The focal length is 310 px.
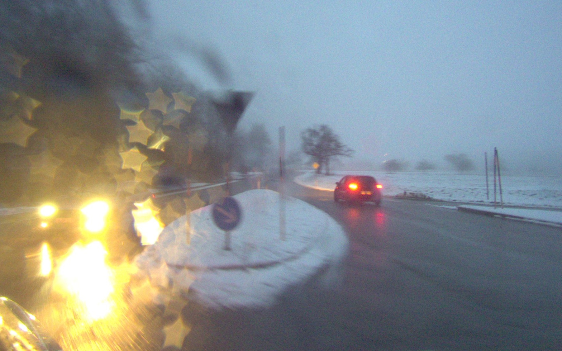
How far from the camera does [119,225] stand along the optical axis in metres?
8.73

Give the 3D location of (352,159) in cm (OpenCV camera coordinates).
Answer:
(1327, -292, 5783)

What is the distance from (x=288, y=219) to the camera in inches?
365

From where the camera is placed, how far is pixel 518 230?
865cm

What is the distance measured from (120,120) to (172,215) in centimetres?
1953

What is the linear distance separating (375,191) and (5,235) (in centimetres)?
1304

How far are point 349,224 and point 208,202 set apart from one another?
5.63 meters

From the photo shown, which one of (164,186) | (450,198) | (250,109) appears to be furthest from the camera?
(164,186)

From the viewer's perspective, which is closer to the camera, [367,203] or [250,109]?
[250,109]

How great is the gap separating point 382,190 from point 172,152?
2892 cm

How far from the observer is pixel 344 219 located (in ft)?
35.5

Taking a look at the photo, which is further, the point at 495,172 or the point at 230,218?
the point at 495,172

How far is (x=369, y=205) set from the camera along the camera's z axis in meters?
14.0

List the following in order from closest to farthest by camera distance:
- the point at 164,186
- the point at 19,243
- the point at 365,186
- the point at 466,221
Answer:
the point at 19,243, the point at 466,221, the point at 365,186, the point at 164,186

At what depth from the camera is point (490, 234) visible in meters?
7.95

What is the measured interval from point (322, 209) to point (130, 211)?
807 centimetres

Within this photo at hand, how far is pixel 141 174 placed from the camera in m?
31.4

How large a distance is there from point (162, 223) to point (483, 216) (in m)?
11.6

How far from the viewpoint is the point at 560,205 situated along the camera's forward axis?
16.2 m

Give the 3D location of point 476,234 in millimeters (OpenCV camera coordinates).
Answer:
(5078, 1477, 8139)

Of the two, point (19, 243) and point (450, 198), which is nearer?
point (19, 243)

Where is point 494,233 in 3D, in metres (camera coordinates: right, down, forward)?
(5.44, 1.44, 7.99)

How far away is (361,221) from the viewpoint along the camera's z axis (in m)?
10.4
